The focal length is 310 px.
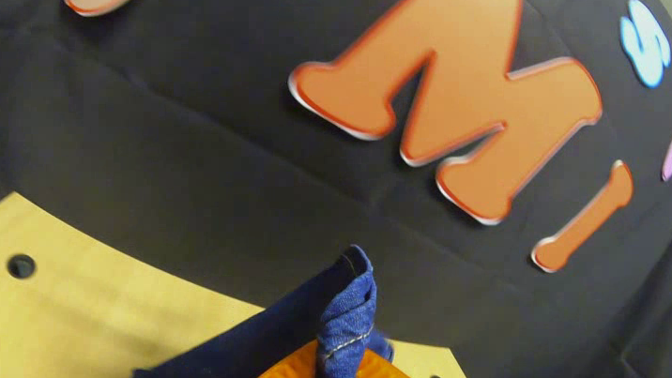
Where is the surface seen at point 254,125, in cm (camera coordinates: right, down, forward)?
(-9.9, -9.0, 35.3)

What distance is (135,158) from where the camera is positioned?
0.369 m

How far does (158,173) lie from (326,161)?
24.7cm

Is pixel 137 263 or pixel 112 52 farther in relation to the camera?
pixel 137 263

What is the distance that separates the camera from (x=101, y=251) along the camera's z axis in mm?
445

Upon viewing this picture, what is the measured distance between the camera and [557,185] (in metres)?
0.398

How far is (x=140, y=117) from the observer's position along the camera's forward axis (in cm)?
33.6

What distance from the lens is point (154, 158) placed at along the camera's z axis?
37.1 centimetres

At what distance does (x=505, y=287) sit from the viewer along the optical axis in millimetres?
539

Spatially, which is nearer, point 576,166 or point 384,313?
point 576,166

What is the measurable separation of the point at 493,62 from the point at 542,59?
80 mm

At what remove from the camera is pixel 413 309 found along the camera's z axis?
0.560 metres

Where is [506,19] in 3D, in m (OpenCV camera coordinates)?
(0.201, -0.239, 0.264)

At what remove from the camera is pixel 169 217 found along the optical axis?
16.90 inches

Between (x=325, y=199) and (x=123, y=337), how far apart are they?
414 millimetres

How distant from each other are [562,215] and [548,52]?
328 mm

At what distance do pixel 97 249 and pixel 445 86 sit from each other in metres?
0.661

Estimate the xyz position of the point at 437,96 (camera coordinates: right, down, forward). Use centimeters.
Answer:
(11.9, -12.6, 32.6)

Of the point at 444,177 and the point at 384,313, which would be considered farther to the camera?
the point at 384,313

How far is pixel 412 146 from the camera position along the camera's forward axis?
365 millimetres

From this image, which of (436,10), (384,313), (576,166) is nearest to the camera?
(436,10)

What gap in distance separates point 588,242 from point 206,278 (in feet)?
2.657

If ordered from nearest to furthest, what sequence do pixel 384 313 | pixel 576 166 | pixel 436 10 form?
pixel 436 10 → pixel 576 166 → pixel 384 313
